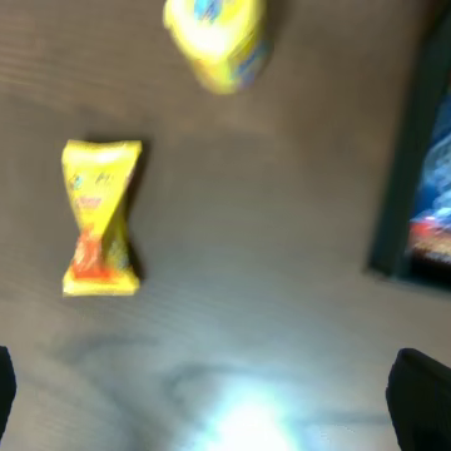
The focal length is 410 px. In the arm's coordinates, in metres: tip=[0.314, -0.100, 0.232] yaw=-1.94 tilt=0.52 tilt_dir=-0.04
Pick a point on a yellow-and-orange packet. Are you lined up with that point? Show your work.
Yellow-and-orange packet: pixel (98, 163)
Going straight down, the gripper lands at: (250, 279)
Error right in the image ≈ -0.122 m
Error up in the image ≈ 0.093 m
Image right, in the arm's axes = (cos(yaw), sin(yaw)) = (cos(-1.94), sin(-1.94)) = (-0.361, -0.933)
Image up, in the arm's axes = (-sin(yaw), cos(yaw)) = (0.933, -0.361)
Move = error right * image right + error up * image up = -0.122 * (-0.361, -0.933) + 0.093 * (0.933, -0.361) = (0.131, 0.080) m
Goal = tip + move = (0.314, -0.100) + (0.131, 0.080) = (0.445, -0.020) m
Length of the move = sqrt(0.131^2 + 0.080^2) = 0.153 m
Lined up (within 0.02 m)? 0.153 >= 0.02, so no
